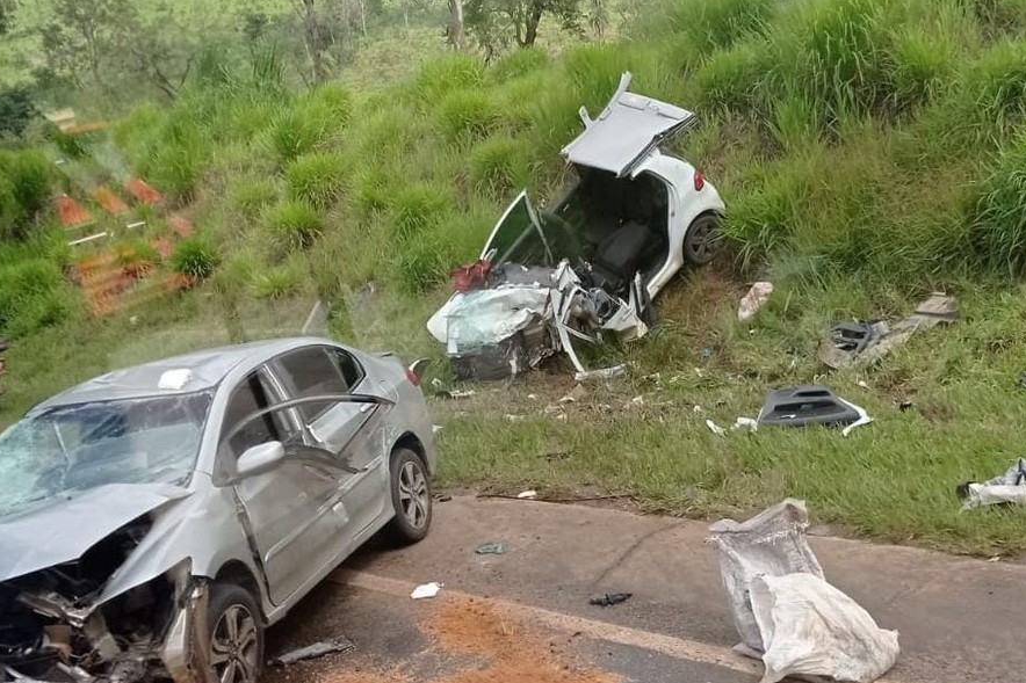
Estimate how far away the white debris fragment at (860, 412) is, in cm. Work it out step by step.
Edge pixels: (844, 399), (844, 436)
Real size ≈ 26.8 cm
Size in pixels = 436 - 399 = 37 px
Focal length ≈ 1140 px
Depth = focal length * real size / size in pixels = 1140 * 26.8 / 37 = 825.7 cm
